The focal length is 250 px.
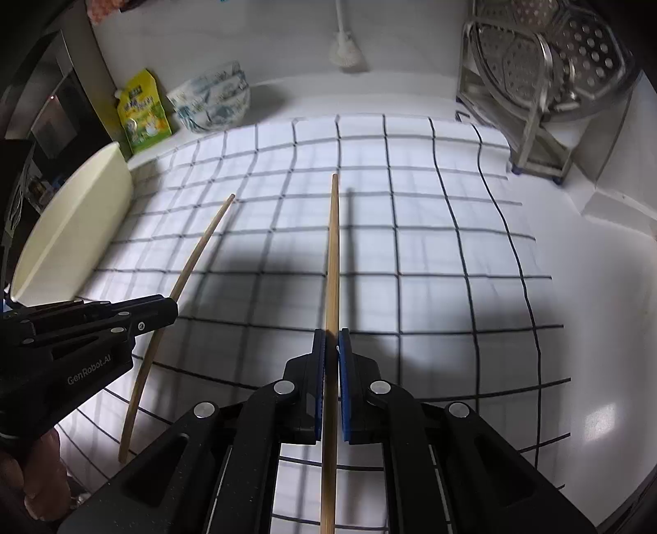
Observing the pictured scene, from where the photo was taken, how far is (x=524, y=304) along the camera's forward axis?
13.4 centimetres

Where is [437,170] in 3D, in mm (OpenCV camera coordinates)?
(102, -104, 208)

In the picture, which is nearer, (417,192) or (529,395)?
(529,395)

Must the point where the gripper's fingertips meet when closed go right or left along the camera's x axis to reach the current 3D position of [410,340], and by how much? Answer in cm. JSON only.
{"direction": "right", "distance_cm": 4.5}

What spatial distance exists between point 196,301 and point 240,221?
0.078 meters

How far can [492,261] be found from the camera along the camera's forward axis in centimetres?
15.4

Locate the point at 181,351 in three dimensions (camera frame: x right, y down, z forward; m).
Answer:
(-0.104, 0.050, 0.151)

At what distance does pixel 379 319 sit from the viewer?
147mm

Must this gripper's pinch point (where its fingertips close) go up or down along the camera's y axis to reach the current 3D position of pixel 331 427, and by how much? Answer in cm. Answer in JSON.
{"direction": "down", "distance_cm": 2.8}

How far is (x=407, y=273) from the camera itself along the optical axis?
159 millimetres

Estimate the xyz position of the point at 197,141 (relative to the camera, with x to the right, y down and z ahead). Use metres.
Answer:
(-0.178, -0.186, 0.268)

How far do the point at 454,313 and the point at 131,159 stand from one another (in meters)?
0.633

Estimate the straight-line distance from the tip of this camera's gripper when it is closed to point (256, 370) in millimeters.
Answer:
49

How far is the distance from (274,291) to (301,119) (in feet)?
0.625

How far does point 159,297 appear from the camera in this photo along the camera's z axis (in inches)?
5.61

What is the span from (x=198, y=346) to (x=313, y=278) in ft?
0.303

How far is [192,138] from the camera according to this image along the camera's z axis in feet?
1.121

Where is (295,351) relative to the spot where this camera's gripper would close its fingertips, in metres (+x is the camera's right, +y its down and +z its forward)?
(-0.022, 0.005, 0.015)

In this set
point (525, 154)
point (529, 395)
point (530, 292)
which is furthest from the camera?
point (525, 154)

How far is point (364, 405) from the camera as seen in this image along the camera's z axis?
0.073m

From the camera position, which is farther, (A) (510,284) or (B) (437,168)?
(B) (437,168)

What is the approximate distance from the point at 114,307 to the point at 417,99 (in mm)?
455

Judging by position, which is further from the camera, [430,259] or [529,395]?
[430,259]

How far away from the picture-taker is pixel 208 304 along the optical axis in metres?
0.167

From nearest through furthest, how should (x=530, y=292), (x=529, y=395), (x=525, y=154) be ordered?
1. (x=529, y=395)
2. (x=530, y=292)
3. (x=525, y=154)

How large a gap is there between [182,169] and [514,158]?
39.6 cm

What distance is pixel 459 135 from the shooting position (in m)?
0.190
